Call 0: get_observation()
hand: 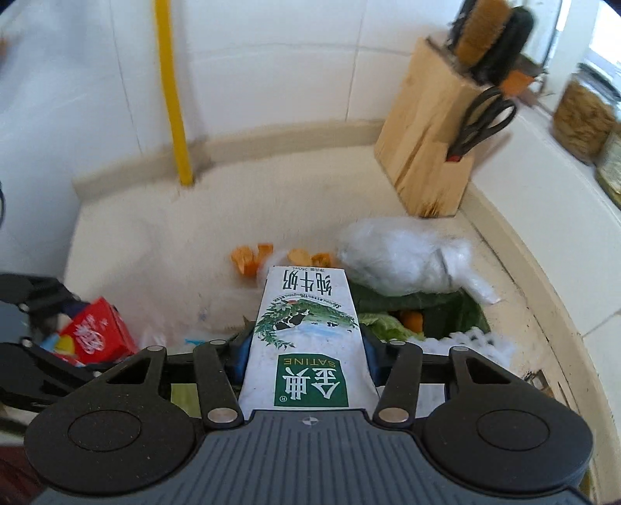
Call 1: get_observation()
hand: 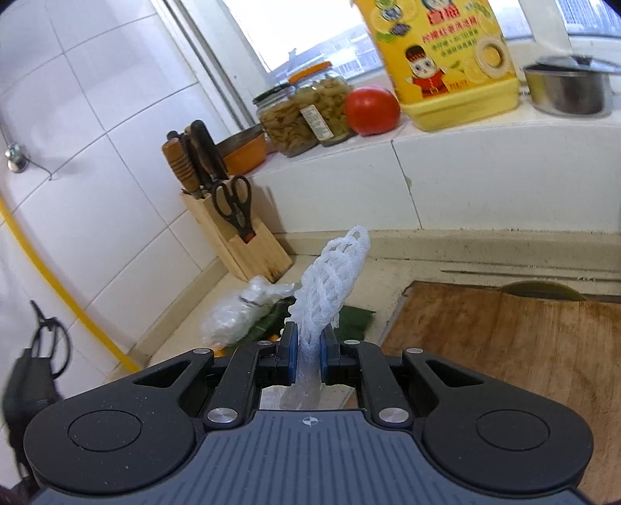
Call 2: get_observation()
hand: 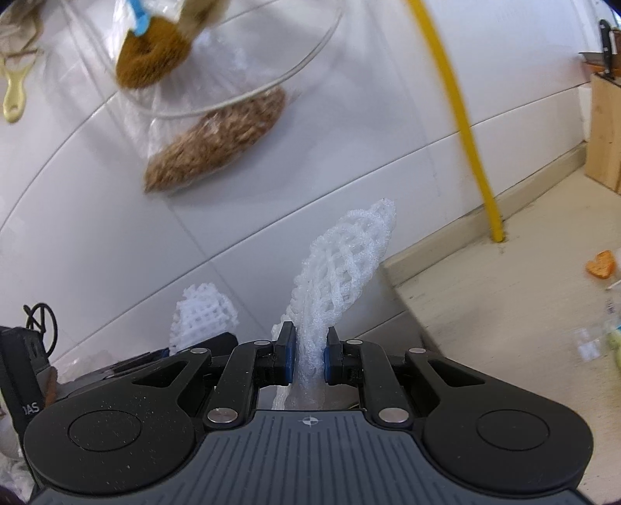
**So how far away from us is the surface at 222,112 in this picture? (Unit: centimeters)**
25cm

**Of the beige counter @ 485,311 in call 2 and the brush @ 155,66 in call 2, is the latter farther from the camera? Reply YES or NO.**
NO

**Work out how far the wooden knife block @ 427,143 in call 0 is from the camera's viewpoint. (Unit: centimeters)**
30cm

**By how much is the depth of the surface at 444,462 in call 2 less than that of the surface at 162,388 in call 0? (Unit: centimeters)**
3cm

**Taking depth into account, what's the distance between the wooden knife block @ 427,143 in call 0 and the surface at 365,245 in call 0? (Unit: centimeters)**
18cm

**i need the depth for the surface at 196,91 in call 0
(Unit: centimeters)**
32cm

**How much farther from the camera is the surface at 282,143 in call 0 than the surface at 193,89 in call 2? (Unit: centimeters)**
18cm

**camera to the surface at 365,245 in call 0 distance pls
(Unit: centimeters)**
22cm

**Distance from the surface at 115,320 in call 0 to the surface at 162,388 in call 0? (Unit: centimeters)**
18cm

